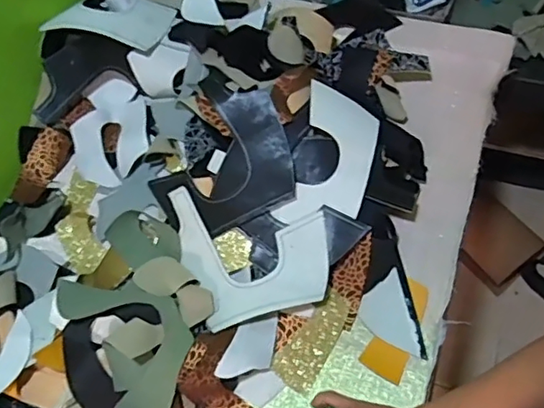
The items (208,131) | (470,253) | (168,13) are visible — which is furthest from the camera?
(470,253)

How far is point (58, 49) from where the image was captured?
2.553 ft

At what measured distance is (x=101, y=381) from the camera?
2.064 ft

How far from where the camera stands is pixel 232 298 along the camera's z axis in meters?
0.649

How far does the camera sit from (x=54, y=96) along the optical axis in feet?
2.589

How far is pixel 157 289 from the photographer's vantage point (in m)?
0.680

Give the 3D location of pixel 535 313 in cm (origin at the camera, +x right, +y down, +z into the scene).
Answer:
(67.6, 28.1, 138.8)

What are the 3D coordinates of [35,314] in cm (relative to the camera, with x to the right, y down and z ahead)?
(-28.1, 13.1, 67.9)

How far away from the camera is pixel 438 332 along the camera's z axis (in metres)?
0.633

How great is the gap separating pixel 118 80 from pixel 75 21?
0.103m

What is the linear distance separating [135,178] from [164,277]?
16.8 cm

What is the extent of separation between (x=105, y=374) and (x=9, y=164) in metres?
0.324

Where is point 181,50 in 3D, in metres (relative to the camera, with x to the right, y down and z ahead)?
(-0.122, -0.207, 0.758)

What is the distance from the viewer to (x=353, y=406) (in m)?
0.564

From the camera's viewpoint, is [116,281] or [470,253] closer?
[116,281]

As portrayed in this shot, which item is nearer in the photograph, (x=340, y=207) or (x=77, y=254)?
(x=340, y=207)

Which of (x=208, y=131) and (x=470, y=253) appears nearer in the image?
(x=208, y=131)

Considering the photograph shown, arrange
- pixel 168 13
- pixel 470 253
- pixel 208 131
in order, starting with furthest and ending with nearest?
pixel 470 253 → pixel 168 13 → pixel 208 131

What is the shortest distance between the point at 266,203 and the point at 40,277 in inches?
12.52

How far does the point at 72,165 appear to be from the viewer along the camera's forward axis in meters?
0.801

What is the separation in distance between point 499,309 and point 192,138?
3.566 feet

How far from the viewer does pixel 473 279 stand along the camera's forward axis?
1.480 meters

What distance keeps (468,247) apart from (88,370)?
107.0 cm
